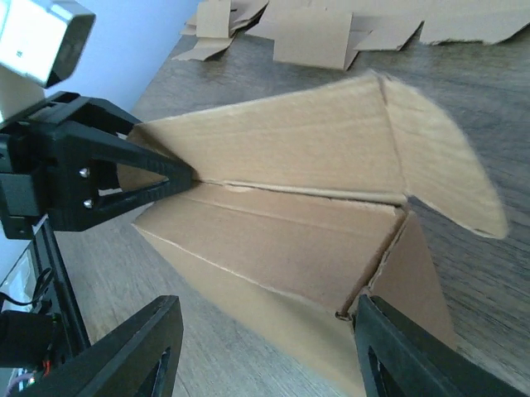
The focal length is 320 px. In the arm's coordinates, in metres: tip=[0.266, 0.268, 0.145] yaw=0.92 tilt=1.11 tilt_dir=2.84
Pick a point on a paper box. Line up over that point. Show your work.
Paper box: pixel (296, 223)
Going straight down, the gripper lands at: (312, 329)
Offset right in the image ≈ -0.003 m
Offset up in the image ≈ 0.042 m
Image right, in the arm's axes = (cos(yaw), sin(yaw)) = (cos(0.92), sin(0.92)) = (0.606, 0.796)
Image up, in the arm's axes = (-sin(yaw), cos(yaw)) = (-0.796, 0.606)
Move = offset right × image right + offset up × image up = -0.003 × (0.606, 0.796) + 0.042 × (-0.796, 0.606) = (-0.035, 0.023) m
Goal = tip + move = (0.266, 0.268) + (-0.035, 0.023) = (0.231, 0.291) m
Distance to move = √((-0.035)² + 0.023²) = 0.042 m
Lined up before moving (within 0.02 m)? 0.042 ≥ 0.02, so no
